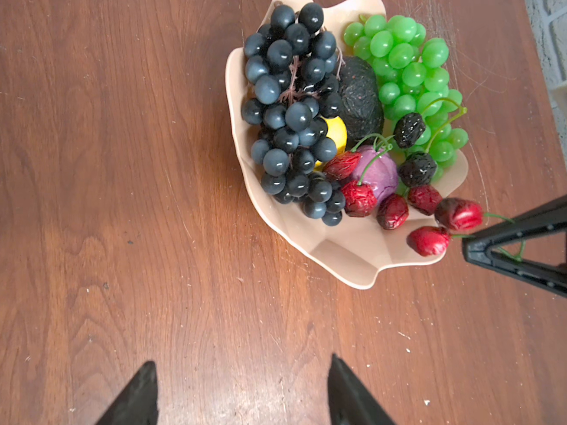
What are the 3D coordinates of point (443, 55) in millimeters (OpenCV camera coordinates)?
(142, -134, 283)

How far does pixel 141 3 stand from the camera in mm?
247

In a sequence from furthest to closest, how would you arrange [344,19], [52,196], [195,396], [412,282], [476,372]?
[476,372]
[412,282]
[344,19]
[195,396]
[52,196]

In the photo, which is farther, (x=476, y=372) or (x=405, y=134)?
(x=476, y=372)

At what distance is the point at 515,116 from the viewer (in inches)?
20.70

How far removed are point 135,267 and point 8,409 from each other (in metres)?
0.111

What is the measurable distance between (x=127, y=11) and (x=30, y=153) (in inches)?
5.66

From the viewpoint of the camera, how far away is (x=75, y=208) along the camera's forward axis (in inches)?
7.91

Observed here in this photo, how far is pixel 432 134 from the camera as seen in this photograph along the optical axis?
294mm

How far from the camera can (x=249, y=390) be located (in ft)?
0.808

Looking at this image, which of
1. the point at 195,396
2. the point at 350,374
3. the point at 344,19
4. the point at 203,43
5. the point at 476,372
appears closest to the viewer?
the point at 350,374

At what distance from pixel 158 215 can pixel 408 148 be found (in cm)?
23.4

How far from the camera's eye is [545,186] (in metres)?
0.537

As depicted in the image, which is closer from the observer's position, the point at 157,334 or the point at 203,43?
the point at 157,334

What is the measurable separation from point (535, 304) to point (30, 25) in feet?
2.174

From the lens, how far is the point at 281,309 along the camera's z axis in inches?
10.68

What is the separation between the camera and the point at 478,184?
1.474 feet

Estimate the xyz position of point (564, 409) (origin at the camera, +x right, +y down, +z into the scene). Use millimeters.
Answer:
(379, 250, 459)

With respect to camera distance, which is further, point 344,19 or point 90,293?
point 344,19

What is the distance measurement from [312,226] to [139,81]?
0.193 meters

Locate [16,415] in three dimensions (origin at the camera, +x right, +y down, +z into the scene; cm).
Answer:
(-17.3, 12.3, 17.0)

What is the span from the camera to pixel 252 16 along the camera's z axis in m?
0.304

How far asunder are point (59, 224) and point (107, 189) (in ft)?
0.133
